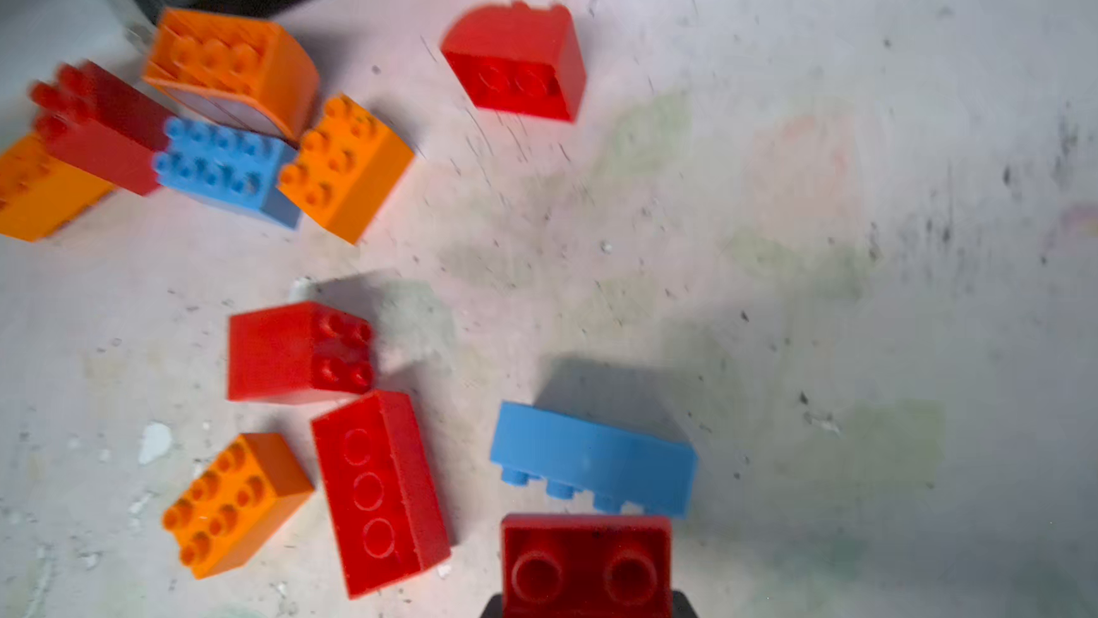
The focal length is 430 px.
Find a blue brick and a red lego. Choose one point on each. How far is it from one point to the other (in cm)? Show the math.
Blue brick: at (632, 467), depth ≈ 12.9 cm
Red lego: at (510, 48), depth ≈ 15.6 cm
Gap in the image plane ≈ 14.3 cm
Depth gap = 15.6 - 12.9 = 2.7 cm
Straight-line distance = sqrt(gap in the image plane^2 + depth gap^2) = sqrt(14.3^2 + 2.7^2) = 14.6 cm
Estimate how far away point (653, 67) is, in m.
0.177
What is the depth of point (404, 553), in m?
0.154
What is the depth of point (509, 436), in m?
0.138
